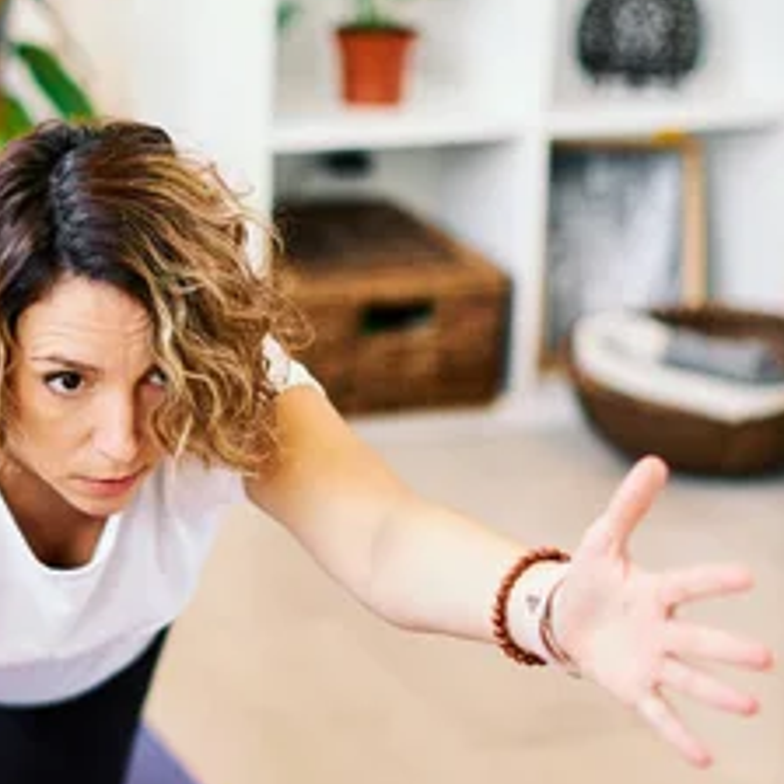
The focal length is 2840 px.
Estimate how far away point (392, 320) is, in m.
3.54
